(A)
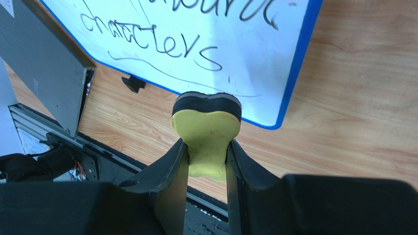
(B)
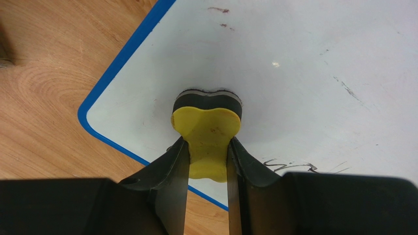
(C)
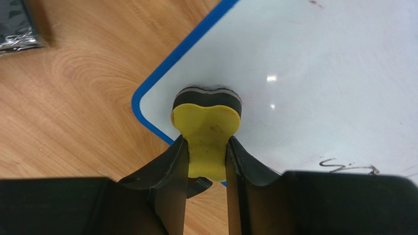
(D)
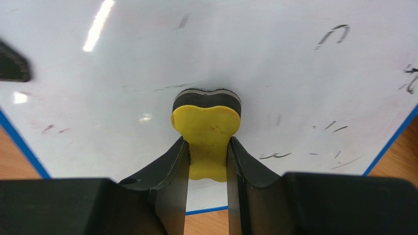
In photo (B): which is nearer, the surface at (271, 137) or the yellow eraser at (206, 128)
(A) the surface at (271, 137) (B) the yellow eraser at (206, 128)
B
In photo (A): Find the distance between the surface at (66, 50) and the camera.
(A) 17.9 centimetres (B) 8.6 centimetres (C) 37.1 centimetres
C
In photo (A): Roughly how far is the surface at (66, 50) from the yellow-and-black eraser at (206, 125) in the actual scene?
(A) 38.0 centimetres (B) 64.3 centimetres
A
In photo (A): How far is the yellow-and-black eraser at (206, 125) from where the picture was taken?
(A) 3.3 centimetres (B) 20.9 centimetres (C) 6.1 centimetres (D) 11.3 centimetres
D
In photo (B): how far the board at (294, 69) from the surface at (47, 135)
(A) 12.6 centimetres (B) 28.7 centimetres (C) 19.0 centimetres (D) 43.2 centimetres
C
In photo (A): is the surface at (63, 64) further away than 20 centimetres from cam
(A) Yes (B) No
A
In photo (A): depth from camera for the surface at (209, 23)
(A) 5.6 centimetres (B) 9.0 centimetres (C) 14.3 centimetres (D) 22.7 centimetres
C
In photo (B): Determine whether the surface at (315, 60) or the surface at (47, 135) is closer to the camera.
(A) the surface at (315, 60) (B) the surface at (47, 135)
A
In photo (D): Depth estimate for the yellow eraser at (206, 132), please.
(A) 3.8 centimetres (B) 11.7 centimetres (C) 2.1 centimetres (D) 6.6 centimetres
B
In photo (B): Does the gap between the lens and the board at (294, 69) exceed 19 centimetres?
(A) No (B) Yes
A
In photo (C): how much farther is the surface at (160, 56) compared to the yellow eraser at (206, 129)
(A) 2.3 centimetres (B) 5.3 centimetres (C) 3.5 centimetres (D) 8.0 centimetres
B
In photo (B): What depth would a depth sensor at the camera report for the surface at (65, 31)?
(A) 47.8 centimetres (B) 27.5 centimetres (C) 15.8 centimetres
C
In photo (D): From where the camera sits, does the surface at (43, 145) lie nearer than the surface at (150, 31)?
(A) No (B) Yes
A
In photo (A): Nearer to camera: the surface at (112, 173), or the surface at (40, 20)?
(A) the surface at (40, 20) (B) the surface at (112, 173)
A
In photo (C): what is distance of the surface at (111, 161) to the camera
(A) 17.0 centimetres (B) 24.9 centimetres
A
